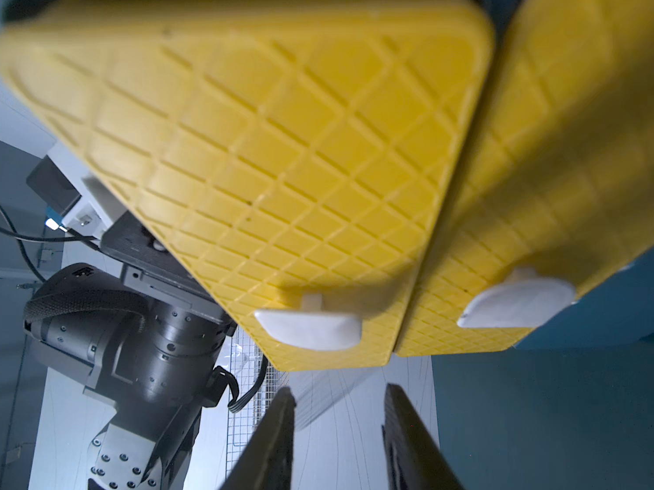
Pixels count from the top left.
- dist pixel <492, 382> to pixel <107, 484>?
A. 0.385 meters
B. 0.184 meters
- A. 0.385 meters
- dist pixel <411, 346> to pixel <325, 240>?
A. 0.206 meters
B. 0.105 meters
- B. 0.105 meters
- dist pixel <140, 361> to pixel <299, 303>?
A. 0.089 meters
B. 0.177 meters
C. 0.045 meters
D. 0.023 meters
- B. 0.177 meters
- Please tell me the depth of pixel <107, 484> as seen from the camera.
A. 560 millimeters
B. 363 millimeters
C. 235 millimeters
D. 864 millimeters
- C. 235 millimeters
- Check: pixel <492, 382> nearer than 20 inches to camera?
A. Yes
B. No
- A. Yes
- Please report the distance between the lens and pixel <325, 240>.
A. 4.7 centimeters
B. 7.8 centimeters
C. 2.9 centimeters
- B. 7.8 centimeters
